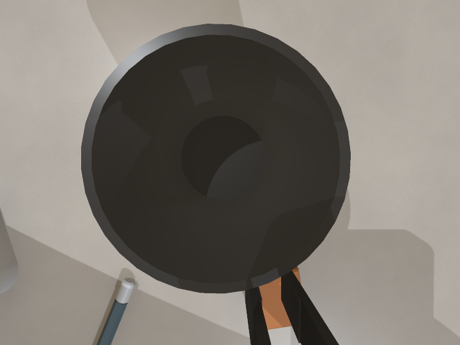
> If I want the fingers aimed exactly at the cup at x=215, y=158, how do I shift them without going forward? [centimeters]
2.5 to the left, then 5.8 up
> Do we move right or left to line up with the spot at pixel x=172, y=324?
left
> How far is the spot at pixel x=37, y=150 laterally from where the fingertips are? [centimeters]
12.8 to the left
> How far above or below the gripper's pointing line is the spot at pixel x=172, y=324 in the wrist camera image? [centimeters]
4.1 down
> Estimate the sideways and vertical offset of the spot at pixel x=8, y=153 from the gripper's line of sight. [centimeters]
14.4 to the left, then 6.1 up
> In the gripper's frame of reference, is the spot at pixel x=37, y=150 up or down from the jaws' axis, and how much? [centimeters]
6.3 up
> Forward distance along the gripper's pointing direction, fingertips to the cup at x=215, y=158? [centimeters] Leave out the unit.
3.6
